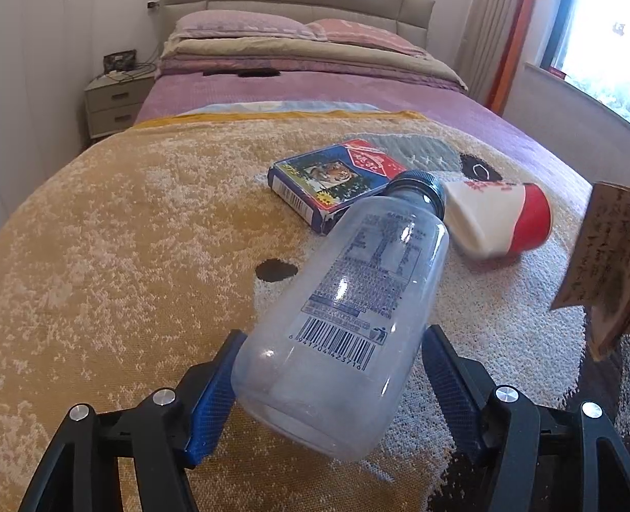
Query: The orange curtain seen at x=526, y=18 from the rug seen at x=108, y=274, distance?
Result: They're about 107.1 inches apart.
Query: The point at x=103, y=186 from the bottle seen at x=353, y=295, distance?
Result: They're about 7.6 inches apart.
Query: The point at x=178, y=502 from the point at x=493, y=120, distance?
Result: They're about 66.4 inches apart.
